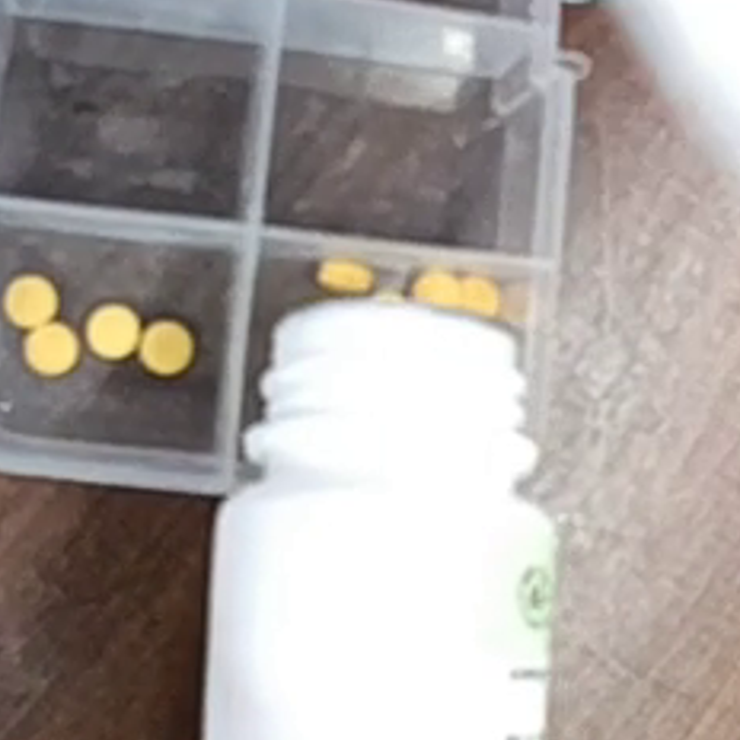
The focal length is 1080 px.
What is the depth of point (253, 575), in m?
0.080
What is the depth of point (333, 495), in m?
0.079
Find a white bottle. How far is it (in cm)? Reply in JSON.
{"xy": [381, 604], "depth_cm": 7.6}
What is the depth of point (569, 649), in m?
0.126
